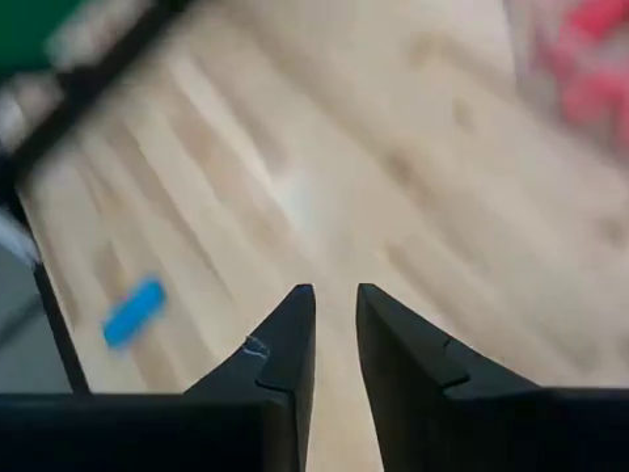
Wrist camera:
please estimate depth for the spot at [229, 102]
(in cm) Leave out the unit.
46.9

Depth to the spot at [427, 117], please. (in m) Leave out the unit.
0.374

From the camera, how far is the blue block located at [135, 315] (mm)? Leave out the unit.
421

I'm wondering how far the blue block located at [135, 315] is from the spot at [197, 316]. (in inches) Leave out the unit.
2.7

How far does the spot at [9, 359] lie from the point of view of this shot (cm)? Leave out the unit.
48.9

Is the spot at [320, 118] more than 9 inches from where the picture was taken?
Yes.

